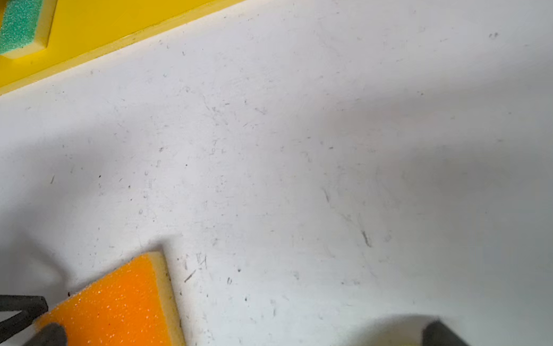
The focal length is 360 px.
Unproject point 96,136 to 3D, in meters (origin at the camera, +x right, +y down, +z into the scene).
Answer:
(-0.168, -0.032, 0.318)

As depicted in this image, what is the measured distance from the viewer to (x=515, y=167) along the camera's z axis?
185 mm

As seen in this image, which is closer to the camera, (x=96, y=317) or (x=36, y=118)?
(x=96, y=317)

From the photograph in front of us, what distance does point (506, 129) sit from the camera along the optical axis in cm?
18.8

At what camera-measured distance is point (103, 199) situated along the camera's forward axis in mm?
300

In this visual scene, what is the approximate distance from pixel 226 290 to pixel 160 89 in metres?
0.16

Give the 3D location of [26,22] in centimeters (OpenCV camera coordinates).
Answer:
(-27.2, -15.3, 35.4)

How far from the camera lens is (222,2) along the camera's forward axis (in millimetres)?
275

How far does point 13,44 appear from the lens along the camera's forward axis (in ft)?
1.18

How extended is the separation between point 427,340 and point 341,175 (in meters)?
0.12

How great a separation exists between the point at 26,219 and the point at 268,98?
0.27 meters

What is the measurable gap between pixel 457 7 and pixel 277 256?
172 millimetres

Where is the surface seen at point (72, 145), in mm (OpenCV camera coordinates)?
(-199, -25, 331)

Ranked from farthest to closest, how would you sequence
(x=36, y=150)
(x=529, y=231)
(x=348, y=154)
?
(x=36, y=150) > (x=348, y=154) > (x=529, y=231)

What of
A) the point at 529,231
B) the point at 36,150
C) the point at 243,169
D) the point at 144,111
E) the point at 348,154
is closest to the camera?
the point at 529,231

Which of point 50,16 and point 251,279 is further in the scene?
point 50,16

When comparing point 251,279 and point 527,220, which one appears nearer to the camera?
point 527,220

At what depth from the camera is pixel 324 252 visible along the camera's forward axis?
215mm

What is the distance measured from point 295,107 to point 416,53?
0.08m

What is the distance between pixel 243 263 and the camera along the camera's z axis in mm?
235

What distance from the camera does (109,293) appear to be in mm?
253

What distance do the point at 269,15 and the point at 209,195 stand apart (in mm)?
133

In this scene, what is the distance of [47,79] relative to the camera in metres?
0.37
